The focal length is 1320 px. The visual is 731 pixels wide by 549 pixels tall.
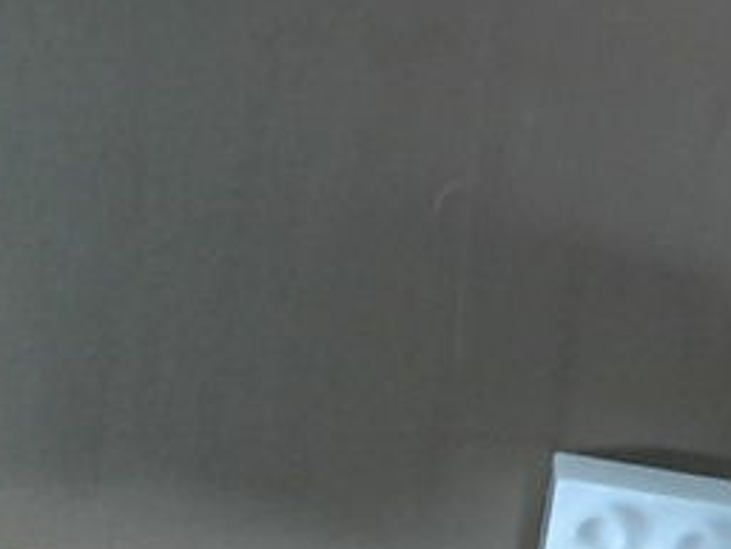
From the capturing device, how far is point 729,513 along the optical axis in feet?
0.688

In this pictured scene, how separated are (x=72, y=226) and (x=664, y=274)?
0.104 m

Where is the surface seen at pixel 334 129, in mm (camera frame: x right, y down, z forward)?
(-5, -25, 233)

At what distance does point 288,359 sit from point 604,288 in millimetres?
57

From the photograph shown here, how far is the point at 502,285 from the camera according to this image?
9.12 inches

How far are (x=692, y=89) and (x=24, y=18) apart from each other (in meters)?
0.117

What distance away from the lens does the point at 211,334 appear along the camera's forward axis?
24.0cm

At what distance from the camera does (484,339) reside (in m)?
0.233

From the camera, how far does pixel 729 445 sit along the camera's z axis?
228mm

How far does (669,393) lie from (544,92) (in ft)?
0.190

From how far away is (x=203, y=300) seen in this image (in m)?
0.239

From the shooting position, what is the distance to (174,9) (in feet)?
0.772

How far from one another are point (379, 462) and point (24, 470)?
6.3 cm

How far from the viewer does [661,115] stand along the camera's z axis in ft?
0.738

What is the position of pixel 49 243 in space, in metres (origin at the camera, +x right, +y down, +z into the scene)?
(-0.055, -0.006, 0.242)

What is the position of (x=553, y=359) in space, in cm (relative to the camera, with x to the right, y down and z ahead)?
(3.3, 1.5, 23.1)

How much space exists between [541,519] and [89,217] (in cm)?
9.6

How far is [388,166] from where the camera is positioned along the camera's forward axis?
23.2 cm
